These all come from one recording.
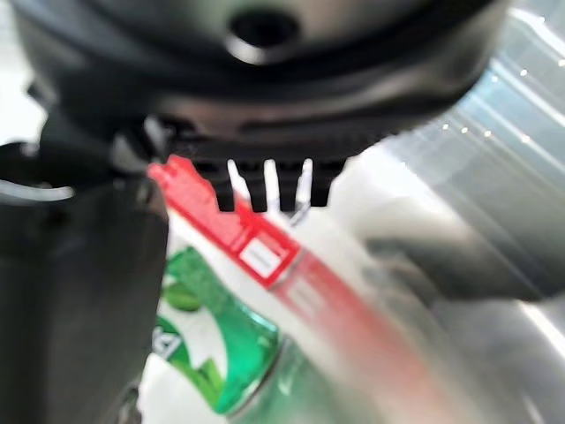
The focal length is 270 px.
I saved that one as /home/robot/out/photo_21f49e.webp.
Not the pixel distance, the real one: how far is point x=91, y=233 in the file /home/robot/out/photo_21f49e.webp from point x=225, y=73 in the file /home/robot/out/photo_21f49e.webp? 4.3 cm.
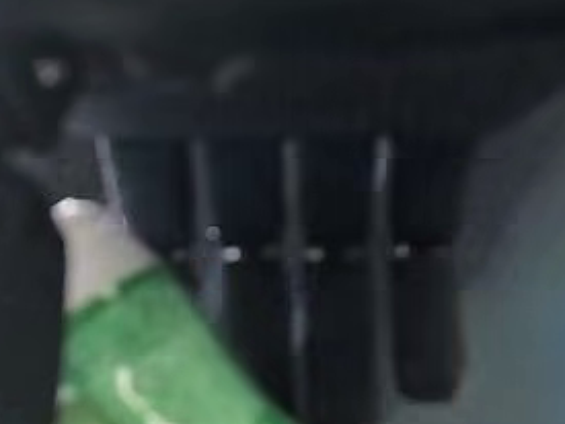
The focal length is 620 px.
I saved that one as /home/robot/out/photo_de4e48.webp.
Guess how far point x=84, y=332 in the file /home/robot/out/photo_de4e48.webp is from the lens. 8.2 cm.
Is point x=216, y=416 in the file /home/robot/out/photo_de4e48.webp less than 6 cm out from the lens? No.
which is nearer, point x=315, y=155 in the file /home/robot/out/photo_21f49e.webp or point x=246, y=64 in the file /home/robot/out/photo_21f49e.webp Point x=246, y=64 in the file /home/robot/out/photo_21f49e.webp.
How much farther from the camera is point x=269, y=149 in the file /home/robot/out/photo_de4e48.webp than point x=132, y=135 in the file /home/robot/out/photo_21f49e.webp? 4.6 cm.
